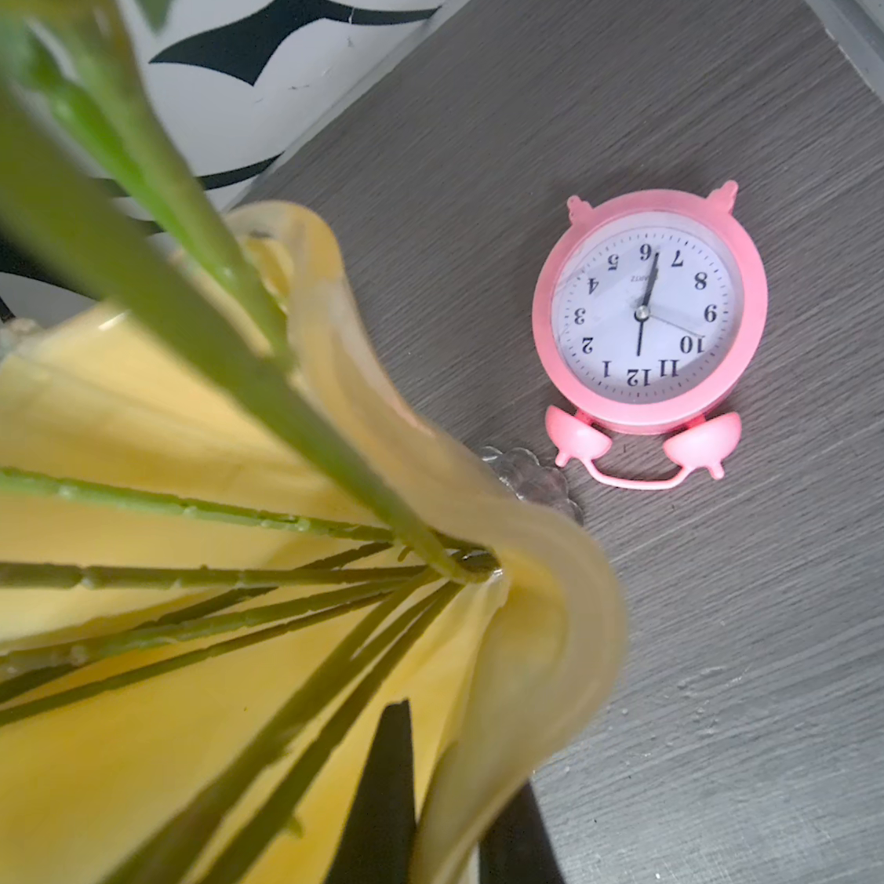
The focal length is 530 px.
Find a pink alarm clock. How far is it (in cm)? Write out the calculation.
Location: (651, 296)
Endpoints: (538, 351), (763, 328)
Apparent size = sqrt((763 - 538)**2 + (351 - 328)**2) = 226 px
True size ~ 10.0 cm
Distance = focal length * true size / apparent size = 530 * 10.0 / 226 = 23.5 cm
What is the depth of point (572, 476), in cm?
29.3
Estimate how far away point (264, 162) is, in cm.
40.0
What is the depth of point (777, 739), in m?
0.250
